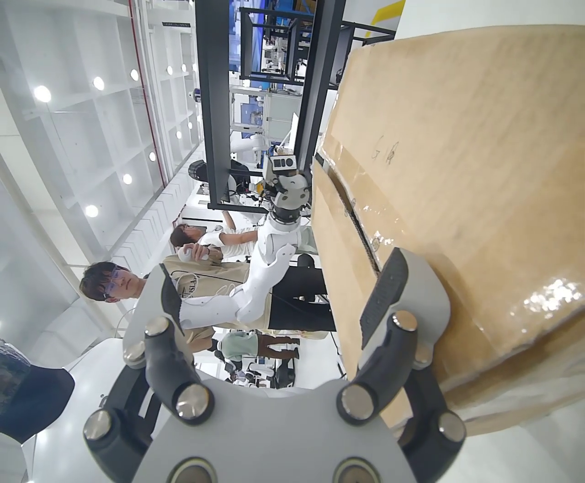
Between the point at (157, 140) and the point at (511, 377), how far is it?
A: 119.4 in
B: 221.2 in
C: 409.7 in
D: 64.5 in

B

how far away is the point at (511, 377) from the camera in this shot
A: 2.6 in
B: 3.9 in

A

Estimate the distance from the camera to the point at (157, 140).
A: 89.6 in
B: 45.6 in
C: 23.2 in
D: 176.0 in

D

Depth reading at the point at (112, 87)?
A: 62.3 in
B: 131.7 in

B

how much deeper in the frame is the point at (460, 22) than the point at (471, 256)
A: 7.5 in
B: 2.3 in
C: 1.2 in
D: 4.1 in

A

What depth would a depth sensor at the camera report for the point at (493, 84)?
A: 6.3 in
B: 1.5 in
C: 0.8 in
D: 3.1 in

D

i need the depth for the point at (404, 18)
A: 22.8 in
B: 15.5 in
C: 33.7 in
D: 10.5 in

B

